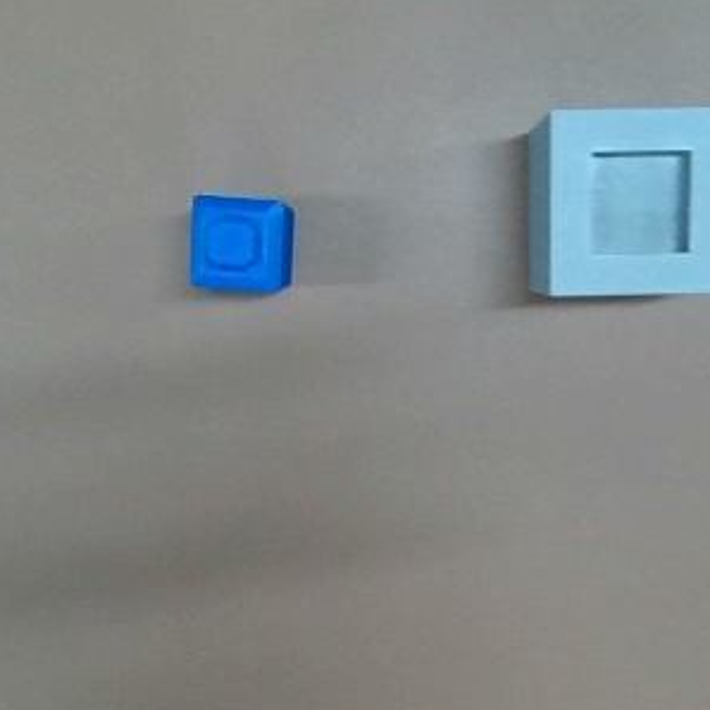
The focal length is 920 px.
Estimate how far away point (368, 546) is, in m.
0.565
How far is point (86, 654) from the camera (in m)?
0.572
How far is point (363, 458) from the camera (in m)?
0.554
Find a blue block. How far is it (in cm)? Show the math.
Position in the image: (630, 184)
Edges: (632, 110), (632, 294)
Span in pixels = 294 - 110 = 184 px
Physical span ~ 8.9 cm
Depth = focal length * physical span / span in pixels = 920 * 8.9 / 184 = 44.5 cm
